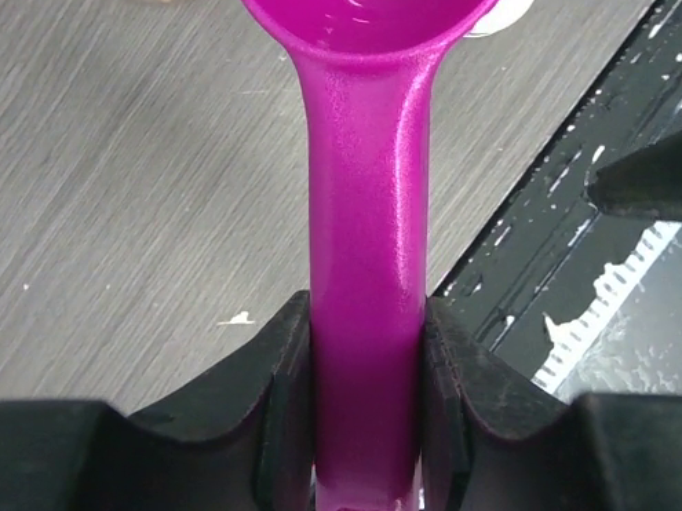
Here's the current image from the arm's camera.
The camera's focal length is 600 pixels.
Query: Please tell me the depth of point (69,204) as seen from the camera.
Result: approx. 14.0 inches
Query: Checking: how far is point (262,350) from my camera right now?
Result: approx. 4.0 inches
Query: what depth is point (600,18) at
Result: approx. 15.0 inches
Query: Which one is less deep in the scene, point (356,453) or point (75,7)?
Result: point (356,453)
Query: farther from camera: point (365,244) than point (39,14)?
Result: no
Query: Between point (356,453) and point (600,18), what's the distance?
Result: approx. 14.6 inches
